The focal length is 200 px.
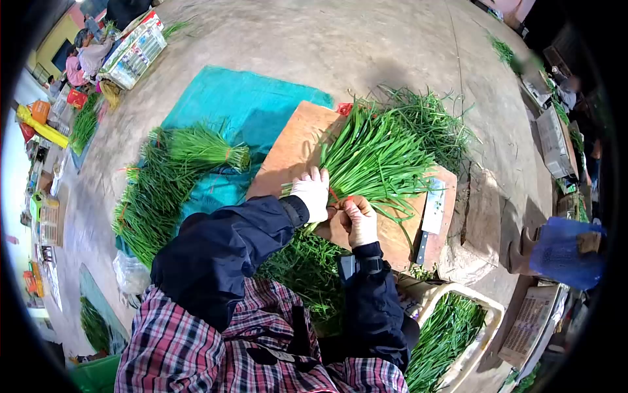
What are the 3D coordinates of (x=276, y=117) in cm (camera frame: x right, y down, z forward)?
(-15.8, -32.5, 92.5)

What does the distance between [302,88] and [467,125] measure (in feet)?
3.467

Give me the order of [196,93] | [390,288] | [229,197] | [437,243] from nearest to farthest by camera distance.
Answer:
[390,288], [437,243], [229,197], [196,93]

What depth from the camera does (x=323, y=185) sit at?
45.8 centimetres

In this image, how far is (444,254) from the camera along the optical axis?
736mm

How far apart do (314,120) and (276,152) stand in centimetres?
15.8

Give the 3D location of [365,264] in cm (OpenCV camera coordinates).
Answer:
(10.9, 15.4, 35.8)

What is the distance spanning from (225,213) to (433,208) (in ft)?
1.828

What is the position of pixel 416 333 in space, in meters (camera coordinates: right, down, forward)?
(0.262, 0.360, 0.334)

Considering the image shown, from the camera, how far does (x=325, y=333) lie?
66.2cm

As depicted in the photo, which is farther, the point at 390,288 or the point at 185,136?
the point at 185,136

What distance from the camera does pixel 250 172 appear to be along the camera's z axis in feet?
2.764

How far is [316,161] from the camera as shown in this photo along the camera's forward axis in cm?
56.2

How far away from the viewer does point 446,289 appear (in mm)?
400

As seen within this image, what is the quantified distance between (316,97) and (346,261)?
0.837 metres

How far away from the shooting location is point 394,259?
0.498 meters

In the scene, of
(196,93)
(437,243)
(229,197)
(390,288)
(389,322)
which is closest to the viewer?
(389,322)

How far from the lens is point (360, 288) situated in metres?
0.330

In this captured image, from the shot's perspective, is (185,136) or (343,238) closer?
(343,238)

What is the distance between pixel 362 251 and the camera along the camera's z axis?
1.228 ft

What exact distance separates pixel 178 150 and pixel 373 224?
2.957 feet

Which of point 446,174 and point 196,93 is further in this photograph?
point 196,93

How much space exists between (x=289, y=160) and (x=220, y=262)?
40.4cm
